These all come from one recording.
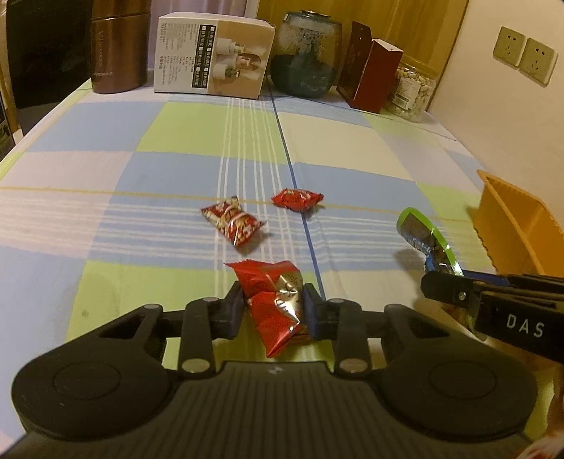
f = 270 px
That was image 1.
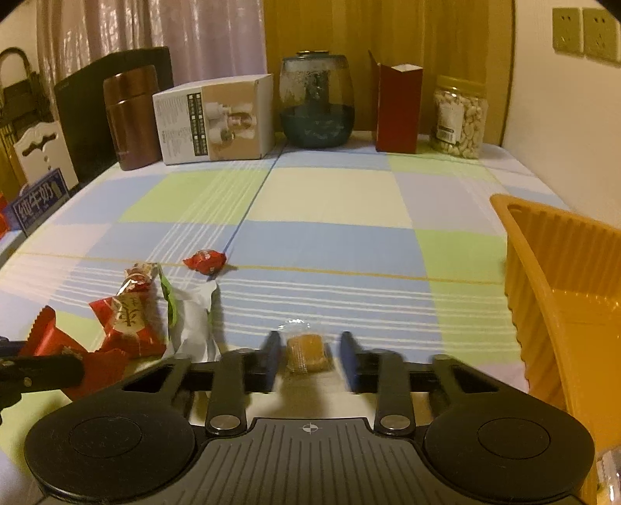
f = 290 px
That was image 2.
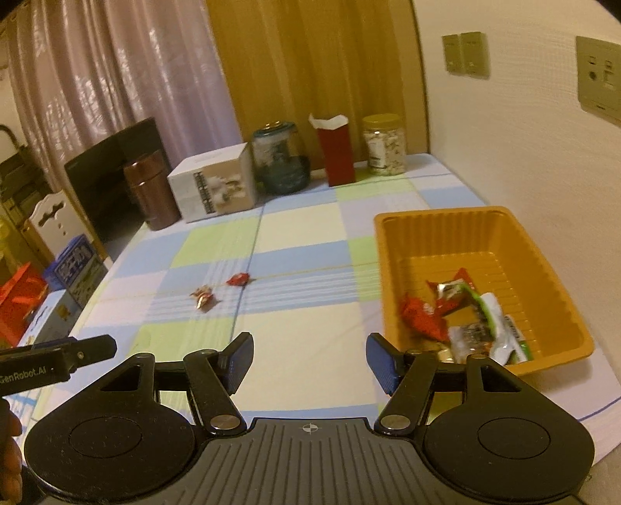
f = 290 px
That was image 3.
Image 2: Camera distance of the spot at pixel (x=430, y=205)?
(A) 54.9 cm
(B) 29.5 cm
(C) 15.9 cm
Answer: (B)
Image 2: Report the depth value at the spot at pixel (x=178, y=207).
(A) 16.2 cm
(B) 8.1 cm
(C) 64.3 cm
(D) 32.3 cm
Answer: (D)
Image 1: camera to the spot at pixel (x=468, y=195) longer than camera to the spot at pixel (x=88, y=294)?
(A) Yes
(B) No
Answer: (A)
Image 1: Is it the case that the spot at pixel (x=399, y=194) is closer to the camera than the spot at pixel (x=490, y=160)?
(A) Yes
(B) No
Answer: (A)
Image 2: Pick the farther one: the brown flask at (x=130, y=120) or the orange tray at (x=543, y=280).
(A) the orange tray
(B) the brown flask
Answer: (B)
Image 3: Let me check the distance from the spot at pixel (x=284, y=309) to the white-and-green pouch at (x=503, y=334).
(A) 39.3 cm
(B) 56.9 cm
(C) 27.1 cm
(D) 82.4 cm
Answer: (C)
